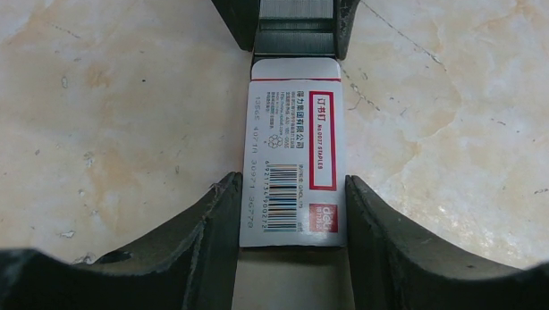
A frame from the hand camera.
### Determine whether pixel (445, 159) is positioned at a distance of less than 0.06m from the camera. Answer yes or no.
no

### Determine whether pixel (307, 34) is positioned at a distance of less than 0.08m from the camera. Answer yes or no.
no

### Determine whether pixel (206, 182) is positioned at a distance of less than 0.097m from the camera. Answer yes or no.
no

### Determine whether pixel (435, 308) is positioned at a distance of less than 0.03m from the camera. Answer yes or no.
no

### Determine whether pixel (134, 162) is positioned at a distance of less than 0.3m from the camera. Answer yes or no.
yes

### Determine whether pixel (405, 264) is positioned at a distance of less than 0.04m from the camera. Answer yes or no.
no

